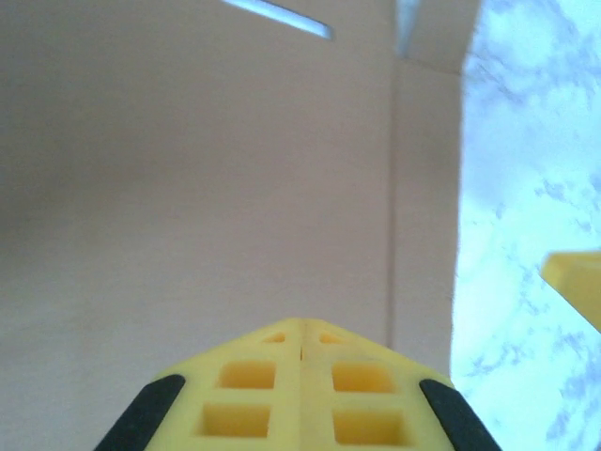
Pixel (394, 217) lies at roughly 22cm from the camera.
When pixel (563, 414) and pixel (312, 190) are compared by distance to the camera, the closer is pixel (312, 190).
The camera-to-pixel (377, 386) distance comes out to 7cm.
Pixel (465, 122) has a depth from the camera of 26cm.
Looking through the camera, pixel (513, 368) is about 32cm away.
